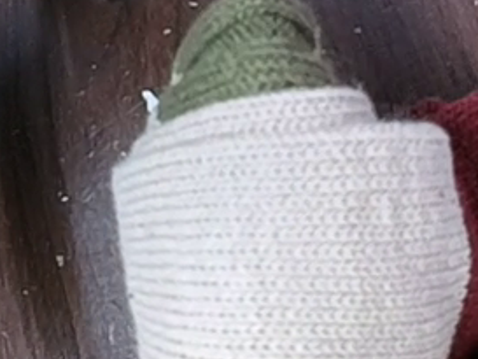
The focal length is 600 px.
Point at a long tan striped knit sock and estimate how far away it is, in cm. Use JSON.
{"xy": [296, 244], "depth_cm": 6.4}
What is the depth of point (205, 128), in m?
0.070
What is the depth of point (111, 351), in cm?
13.0
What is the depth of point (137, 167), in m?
0.075
